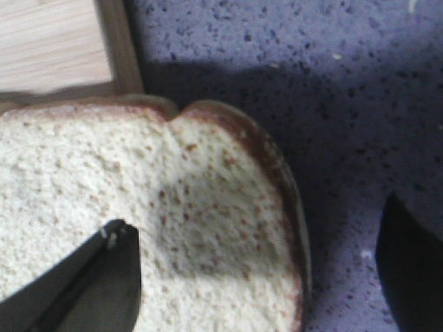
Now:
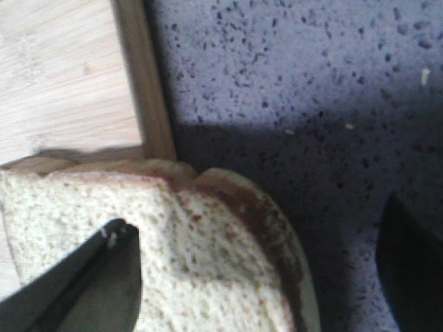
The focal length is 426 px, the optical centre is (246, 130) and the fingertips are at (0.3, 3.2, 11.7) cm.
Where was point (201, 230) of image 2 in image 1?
[196, 159]
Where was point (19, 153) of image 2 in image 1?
out of view
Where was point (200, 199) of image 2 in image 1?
[196, 127]
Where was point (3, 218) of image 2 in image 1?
out of view
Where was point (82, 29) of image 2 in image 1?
out of view
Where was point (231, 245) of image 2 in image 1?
[229, 172]
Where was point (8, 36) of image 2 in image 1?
out of view
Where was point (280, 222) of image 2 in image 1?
[274, 149]
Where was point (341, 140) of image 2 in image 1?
[327, 71]
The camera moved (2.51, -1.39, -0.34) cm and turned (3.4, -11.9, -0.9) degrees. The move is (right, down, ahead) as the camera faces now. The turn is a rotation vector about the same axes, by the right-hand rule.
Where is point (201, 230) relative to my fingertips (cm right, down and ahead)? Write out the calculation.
Same point in image 1: (196, 159)
Lens distortion: small
With the camera's turn undone = (196, 159) rotated by (-3.4, 11.9, 0.9) degrees = (284, 184)
Shift in x = 284 - 201 = 83 px
Pixels from centre = 284 - 246 = 38 px
Depth = (focal length * move right - pixels from centre * move ahead) / shift = (426 * 2.51 - 38 * (-0.34)) / 83 = (1069.26 - (-12.92)) / 83 = 1082.18 / 83 = 13.0 cm
Right of the camera = (x - centre x) * depth / focal length = (201 - 246) * 13.0 / 426 = -1.4 cm
Down from the camera = (y - centre y) * depth / focal length = (230 - 130) * 13.0 / 426 = 3.1 cm
Offset = (right, down, depth) - fingertips = (-1.4, 3.1, 13.0) - (0.3, 3.2, 11.7) = (-1.7, -0.1, 1.3) cm
Between the fingers? maybe
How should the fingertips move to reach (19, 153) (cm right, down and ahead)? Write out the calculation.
Same point in image 1: out of view, so can't triangulate
Depth ~ 21.3 cm
Right of the camera ~ -11.2 cm
Down from the camera ~ 1.2 cm
Offset = (right, down, depth) - fingertips = (-11.2, 1.2, 21.3) - (0.3, 3.2, 11.7) = (-11.5, -2.0, 9.6) cm
Between the fingers? no
